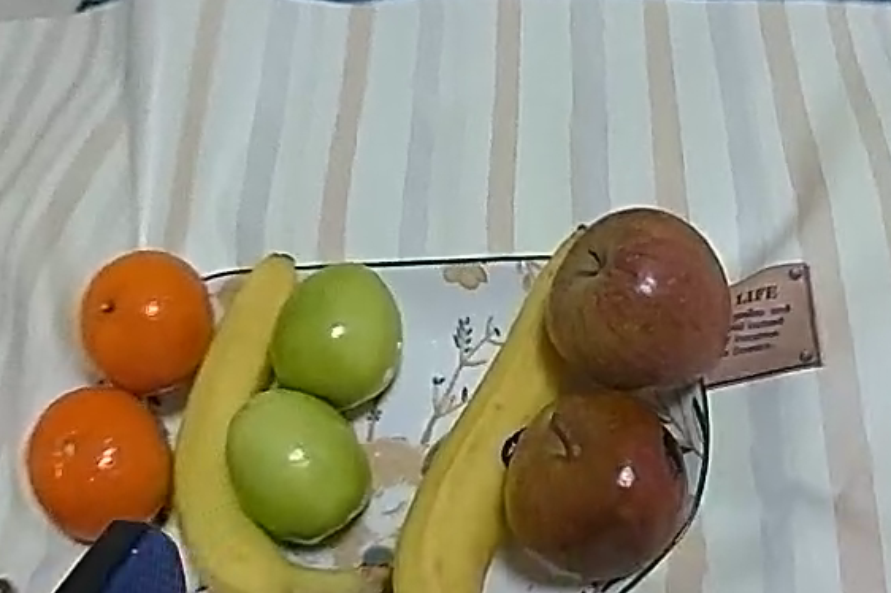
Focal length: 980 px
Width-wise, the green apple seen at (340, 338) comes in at 5 centimetres.
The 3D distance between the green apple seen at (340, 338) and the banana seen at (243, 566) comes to 10 centimetres.
